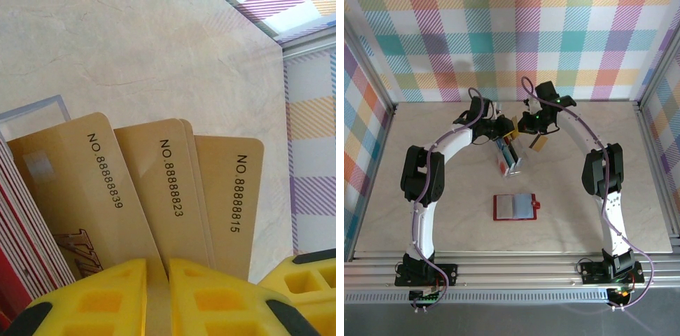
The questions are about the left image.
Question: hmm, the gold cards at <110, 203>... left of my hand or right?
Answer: left

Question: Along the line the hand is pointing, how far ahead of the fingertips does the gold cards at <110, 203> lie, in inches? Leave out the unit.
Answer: 0.2

